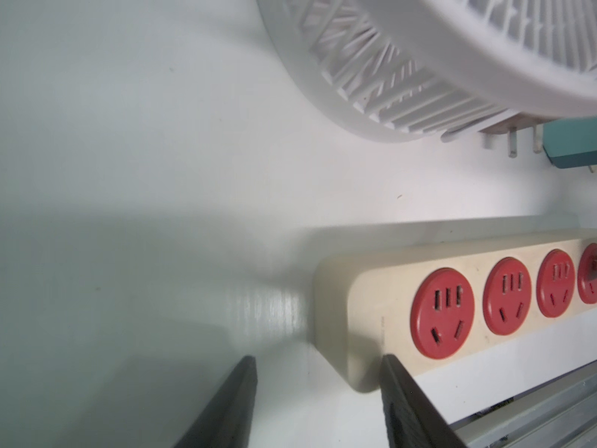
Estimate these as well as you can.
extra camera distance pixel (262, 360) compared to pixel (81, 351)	20 mm.
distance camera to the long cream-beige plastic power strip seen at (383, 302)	95 mm.
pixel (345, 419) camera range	127 mm.
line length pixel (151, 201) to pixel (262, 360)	75 mm.
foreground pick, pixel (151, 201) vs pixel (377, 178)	Pixel (151, 201).
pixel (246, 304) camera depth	107 mm.
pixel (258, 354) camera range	110 mm.
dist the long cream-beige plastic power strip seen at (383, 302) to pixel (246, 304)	56 mm.
